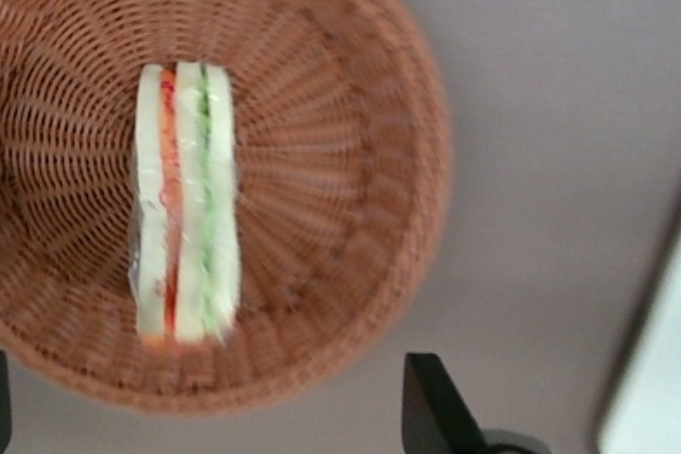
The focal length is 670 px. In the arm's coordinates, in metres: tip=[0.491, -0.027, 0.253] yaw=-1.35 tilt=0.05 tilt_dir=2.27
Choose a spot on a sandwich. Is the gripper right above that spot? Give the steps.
Sandwich: at (184, 203)
Spot straight below the gripper: (255, 160)
Offset right in the image: about -0.032 m
Offset up in the image: about -0.006 m
Image right, in the arm's axes = (cos(yaw), sin(yaw)) = (cos(-1.35), sin(-1.35)) = (0.219, -0.976)
Image up, in the arm's axes = (-sin(yaw), cos(yaw)) = (0.976, 0.219)
Move = offset right * image right + offset up * image up = -0.032 * (0.219, -0.976) + (-0.006) * (0.976, 0.219) = (-0.013, 0.030) m
Target = tip + move = (0.491, -0.027) + (-0.013, 0.030) = (0.478, 0.003) m
Length of the move = sqrt((-0.013)^2 + 0.030^2) = 0.033 m
Lined up (within 0.02 m)? 0.033 >= 0.02, so no
